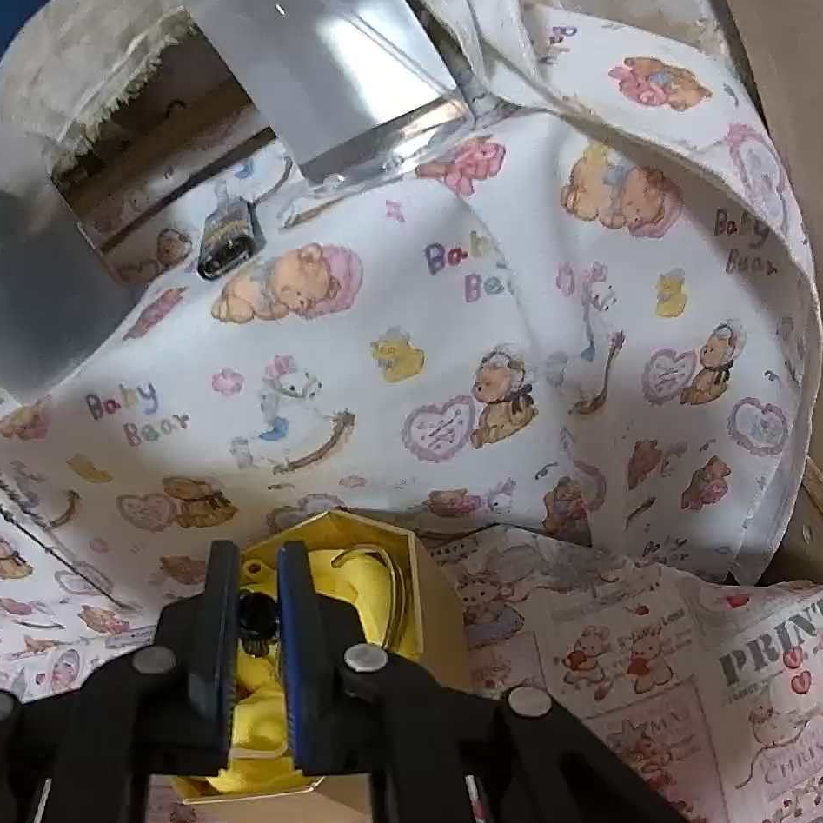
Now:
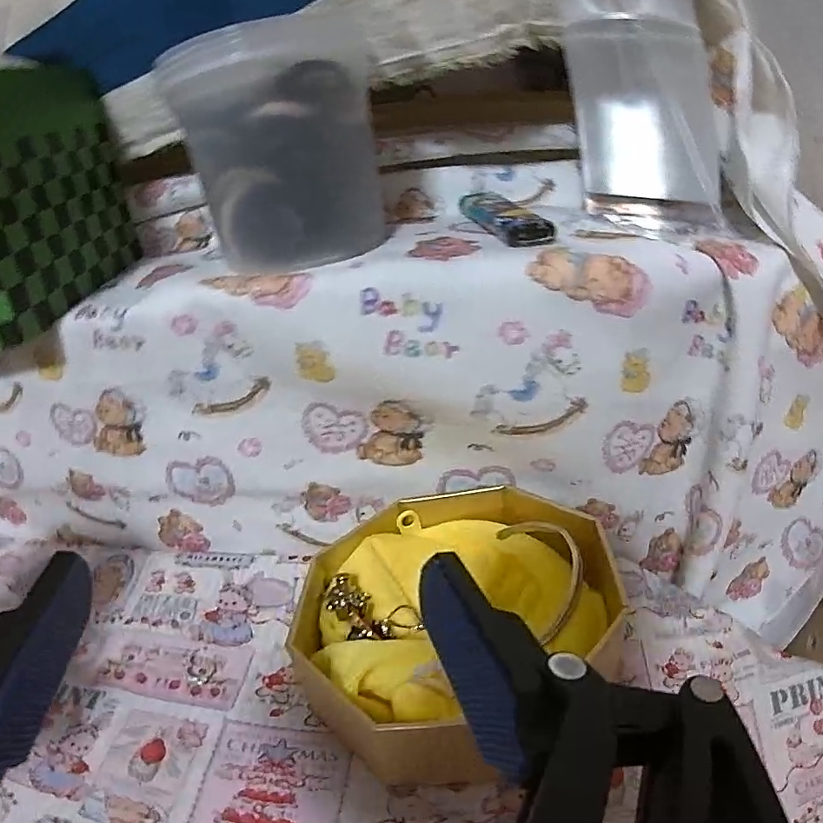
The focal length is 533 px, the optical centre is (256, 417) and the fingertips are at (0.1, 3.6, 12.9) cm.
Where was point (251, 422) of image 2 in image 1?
[86, 526]
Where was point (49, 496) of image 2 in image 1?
[0, 619]
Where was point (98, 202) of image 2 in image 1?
out of view
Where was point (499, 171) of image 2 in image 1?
[238, 170]
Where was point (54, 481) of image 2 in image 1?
out of view
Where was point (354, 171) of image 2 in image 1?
[68, 267]
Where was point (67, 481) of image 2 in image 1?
[0, 606]
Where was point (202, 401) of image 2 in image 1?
[43, 521]
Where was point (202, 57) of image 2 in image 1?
out of view
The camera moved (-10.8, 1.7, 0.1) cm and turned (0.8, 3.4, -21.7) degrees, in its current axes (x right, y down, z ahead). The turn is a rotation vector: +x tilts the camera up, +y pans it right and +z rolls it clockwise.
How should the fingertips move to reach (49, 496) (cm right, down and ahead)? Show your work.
In image 1: (0, 619)
Lens distortion: too large to triangulate
Depth: about 29.6 cm
Right of the camera: about -12.2 cm
Down from the camera: about 4.7 cm
From the fingertips = (right, down, depth) - fingertips = (-12.2, 4.7, 29.6) - (0.1, 3.6, 12.9) = (-12.3, 1.1, 16.7) cm
Between the fingers? no
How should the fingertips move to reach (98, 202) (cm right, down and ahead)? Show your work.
In image 1: out of view, so can't triangulate
Depth: about 27.6 cm
Right of the camera: about -9.0 cm
Down from the camera: about -12.2 cm
From the fingertips = (right, down, depth) - fingertips = (-9.0, -12.2, 27.6) - (0.1, 3.6, 12.9) = (-9.1, -15.8, 14.7) cm
Between the fingers? no
